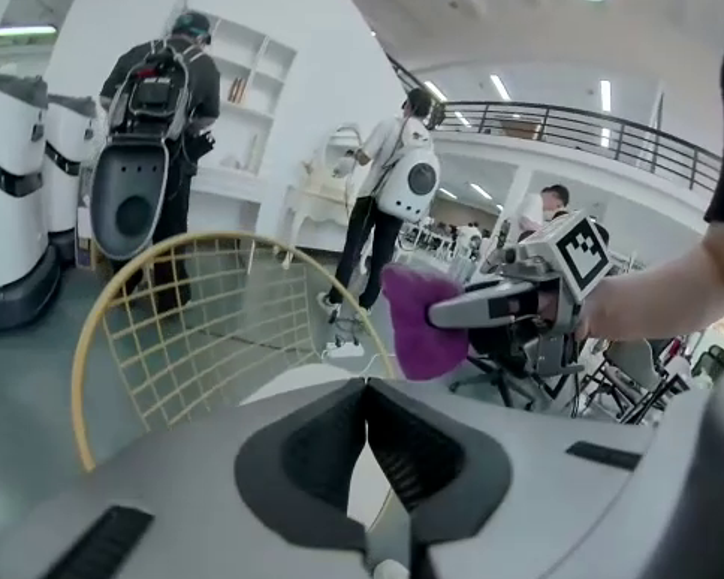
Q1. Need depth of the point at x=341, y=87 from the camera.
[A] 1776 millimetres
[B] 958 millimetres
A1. A

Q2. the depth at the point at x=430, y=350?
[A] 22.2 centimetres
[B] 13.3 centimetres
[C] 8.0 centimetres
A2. A

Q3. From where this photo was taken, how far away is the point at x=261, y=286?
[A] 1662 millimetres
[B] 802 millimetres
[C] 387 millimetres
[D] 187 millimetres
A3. A

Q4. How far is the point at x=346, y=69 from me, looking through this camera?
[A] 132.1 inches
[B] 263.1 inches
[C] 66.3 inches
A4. C

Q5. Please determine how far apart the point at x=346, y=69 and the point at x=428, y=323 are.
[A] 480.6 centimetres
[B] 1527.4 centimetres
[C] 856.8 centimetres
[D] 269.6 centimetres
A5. D

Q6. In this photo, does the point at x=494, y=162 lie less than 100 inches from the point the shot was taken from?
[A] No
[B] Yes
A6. A

